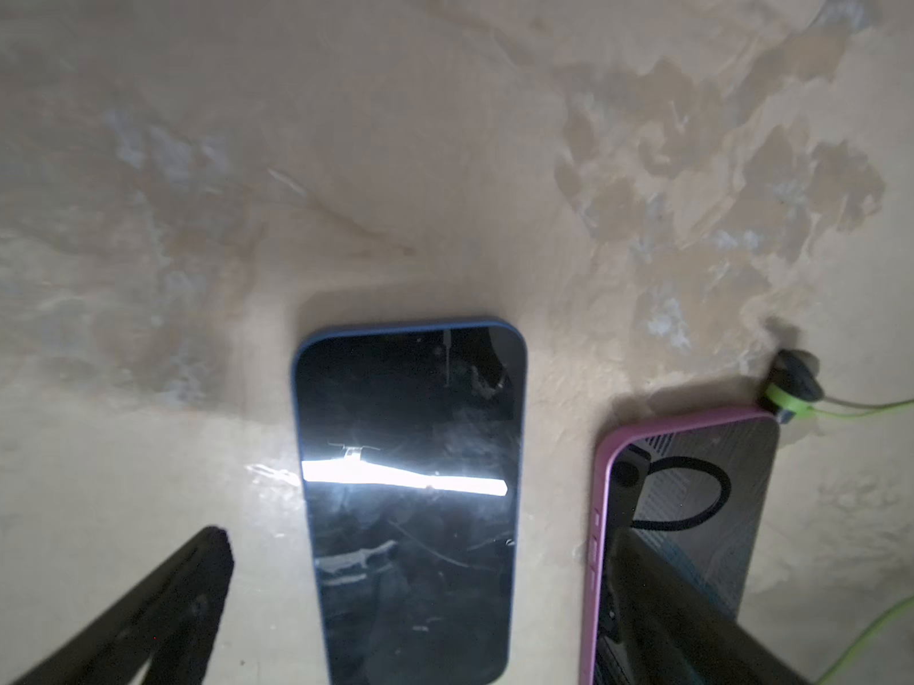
sideways + vertical offset from gripper axis to the black earbud at (790, 385)
In centimeters, please.
=> right: 13.6, then up: 0.7
Question for the scene: gripper goes 7 cm ahead in its facing direction — is the black earbud at (790, 385) still beyond it? Return a boolean.
=> False
